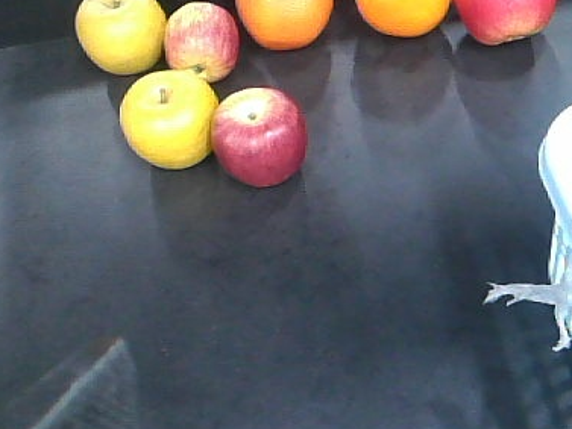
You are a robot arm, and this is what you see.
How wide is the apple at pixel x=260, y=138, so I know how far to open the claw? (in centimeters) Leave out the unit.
7.4
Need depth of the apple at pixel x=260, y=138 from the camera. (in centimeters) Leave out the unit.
58.3
